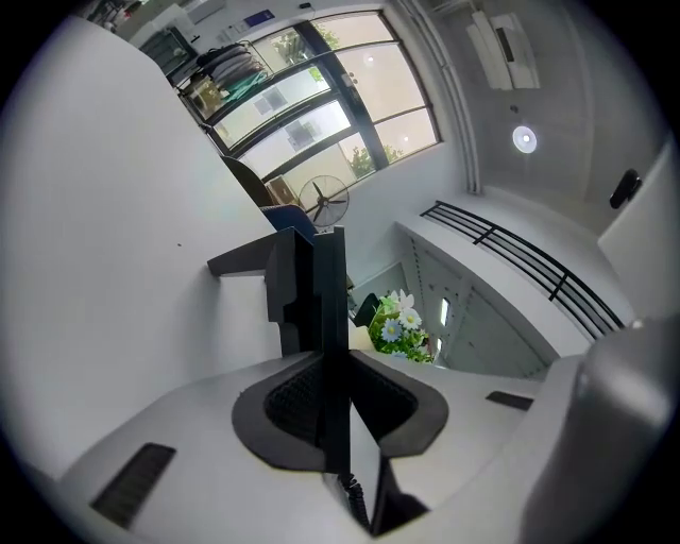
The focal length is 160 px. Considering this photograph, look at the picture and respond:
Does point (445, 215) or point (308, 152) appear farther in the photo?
point (445, 215)

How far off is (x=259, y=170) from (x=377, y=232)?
9.281 feet

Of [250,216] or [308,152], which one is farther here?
[308,152]

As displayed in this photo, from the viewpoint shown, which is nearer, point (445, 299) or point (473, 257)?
point (473, 257)

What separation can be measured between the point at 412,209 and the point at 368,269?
1.89 meters

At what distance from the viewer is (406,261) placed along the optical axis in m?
4.39

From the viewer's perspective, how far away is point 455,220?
116.35 inches

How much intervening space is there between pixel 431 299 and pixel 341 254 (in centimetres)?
517.2

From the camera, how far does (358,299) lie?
469.5 cm

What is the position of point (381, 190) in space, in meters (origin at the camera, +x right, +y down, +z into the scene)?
(0.953, -1.743, 3.153)

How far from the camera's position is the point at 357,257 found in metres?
3.92

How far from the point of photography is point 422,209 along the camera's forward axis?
3.60 meters

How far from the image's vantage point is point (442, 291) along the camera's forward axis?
3.54 metres

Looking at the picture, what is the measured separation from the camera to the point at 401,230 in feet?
12.37

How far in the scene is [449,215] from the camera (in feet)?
10.34

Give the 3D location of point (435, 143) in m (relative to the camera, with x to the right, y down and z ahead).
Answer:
(2.332, -3.064, 2.868)

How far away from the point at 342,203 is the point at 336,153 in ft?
4.41

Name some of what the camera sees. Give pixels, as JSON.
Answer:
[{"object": "black handset", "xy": [330, 284]}]
